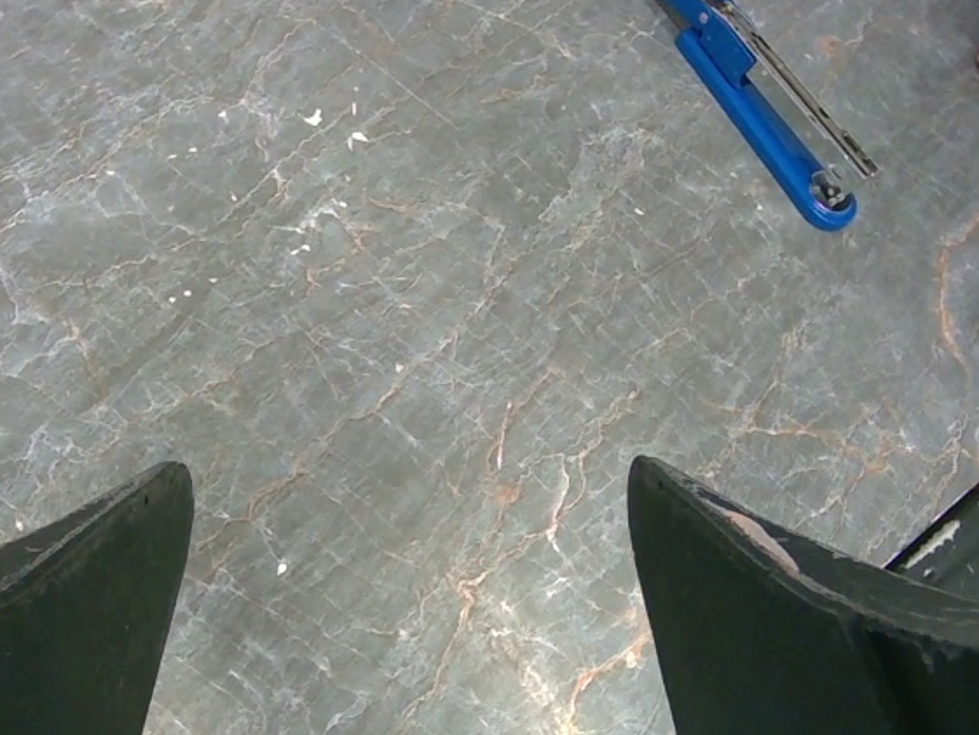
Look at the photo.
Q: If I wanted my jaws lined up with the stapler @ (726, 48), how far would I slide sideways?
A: Right: 18.8 centimetres.
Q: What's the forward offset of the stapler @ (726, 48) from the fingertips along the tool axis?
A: 35.3 centimetres.
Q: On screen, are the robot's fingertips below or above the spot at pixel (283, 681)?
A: Above.
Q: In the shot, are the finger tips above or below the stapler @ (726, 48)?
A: Below.
